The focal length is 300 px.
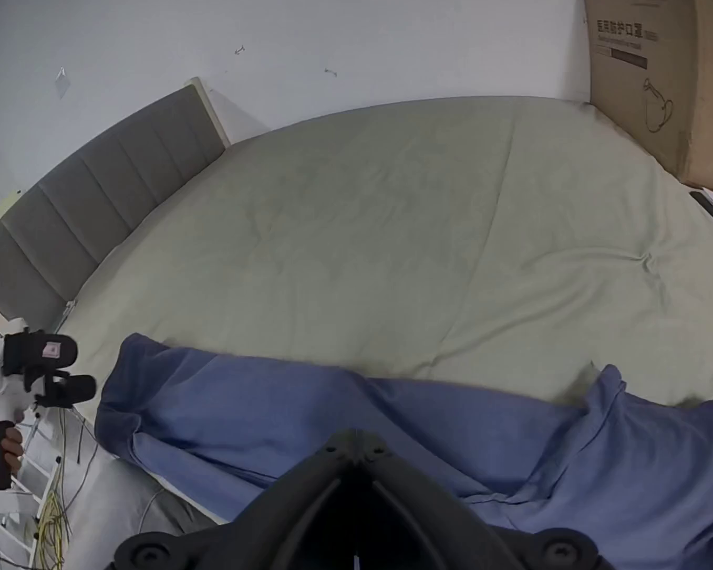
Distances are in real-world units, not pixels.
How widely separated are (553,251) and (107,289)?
2.774ft

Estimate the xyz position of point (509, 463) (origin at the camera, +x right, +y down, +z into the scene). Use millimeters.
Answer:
(99, 112, 153)

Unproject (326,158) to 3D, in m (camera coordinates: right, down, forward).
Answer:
(-0.067, -0.291, 0.647)

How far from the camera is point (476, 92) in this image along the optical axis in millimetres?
849

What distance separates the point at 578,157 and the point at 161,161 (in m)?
1.239

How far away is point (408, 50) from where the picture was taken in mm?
814

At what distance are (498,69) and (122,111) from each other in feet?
6.017

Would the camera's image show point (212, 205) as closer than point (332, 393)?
No

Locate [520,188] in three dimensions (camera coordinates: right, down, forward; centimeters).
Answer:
(24.0, -14.6, 38.6)

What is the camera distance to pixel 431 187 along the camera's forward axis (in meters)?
0.439

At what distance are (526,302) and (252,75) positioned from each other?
1.275 meters

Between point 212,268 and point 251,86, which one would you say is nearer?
point 212,268

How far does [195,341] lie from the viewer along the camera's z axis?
1.087ft

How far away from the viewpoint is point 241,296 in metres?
0.368

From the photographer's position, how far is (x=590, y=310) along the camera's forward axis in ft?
0.749

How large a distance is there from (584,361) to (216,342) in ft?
1.237

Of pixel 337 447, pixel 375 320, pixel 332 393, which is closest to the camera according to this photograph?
pixel 337 447

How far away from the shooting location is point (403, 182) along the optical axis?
467mm

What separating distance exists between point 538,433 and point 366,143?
0.663m

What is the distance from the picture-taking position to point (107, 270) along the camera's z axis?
2.086ft

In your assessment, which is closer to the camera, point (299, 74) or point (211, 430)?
point (211, 430)

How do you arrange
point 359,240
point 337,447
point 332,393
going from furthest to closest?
point 359,240, point 332,393, point 337,447

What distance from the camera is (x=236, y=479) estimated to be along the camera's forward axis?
185 mm
